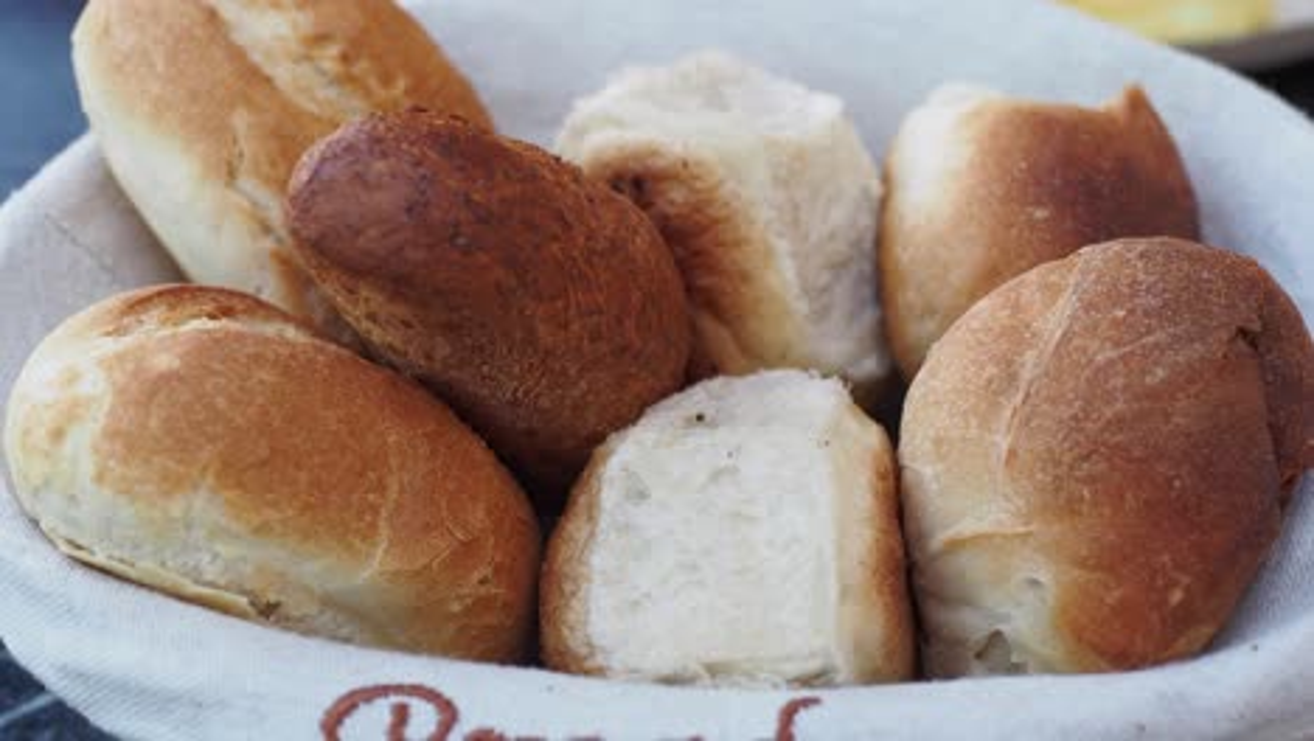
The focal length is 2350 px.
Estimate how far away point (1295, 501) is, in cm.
44.8
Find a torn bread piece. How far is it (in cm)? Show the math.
Position in the image: (734, 545)
Opposite edges: (543, 593), (897, 503)
Apparent span = sqrt((897 - 543)**2 + (593 - 503)**2) = 365 px
Real span ~ 6.7 cm
Depth = focal length * real span / apparent span = 2350 * 6.7 / 365 = 43.1 cm
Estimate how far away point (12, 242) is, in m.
0.497
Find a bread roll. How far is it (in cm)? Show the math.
Position in the image: (495, 284)
Opposite edges: (315, 147), (649, 402)
Apparent span = sqrt((649 - 315)**2 + (402 - 147)**2) = 420 px
Real span ~ 7.9 cm
Depth = focal length * real span / apparent span = 2350 * 7.9 / 420 = 44.2 cm
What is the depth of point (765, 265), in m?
0.497
